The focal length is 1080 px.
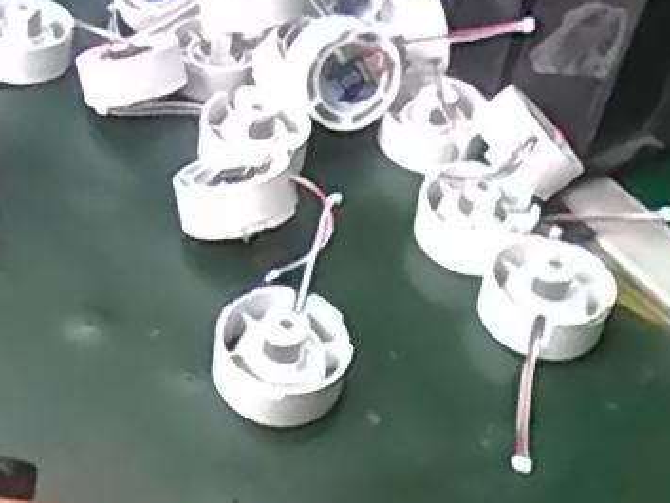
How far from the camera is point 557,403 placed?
18.17 inches

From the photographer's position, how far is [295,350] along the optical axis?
0.44 m

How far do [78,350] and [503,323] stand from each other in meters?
0.18

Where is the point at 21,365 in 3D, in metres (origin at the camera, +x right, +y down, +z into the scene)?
(-0.129, 0.047, 0.438)

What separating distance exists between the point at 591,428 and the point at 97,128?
0.28 m

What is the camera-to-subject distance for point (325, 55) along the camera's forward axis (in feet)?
1.74

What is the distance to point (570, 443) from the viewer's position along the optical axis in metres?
0.45

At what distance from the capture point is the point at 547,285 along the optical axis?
1.574 feet

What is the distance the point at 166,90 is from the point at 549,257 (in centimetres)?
20.5

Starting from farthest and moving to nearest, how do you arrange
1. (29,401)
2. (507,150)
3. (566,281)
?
(507,150) → (566,281) → (29,401)

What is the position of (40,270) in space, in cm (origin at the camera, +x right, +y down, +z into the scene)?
(-13.2, 0.9, 47.4)

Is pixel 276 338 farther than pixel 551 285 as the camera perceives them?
No

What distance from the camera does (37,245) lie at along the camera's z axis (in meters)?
0.49

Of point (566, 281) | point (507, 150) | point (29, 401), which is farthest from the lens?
point (507, 150)

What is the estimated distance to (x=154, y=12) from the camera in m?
0.60

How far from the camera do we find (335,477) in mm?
431

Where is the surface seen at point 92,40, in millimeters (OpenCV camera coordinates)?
(-134, -116, 578)

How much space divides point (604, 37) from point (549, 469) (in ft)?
0.69

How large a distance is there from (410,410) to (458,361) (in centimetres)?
4.2

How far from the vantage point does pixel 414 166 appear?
564 millimetres

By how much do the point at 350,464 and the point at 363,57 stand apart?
8.32 inches

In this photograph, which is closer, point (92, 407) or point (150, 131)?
point (92, 407)

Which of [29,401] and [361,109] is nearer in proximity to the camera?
[29,401]
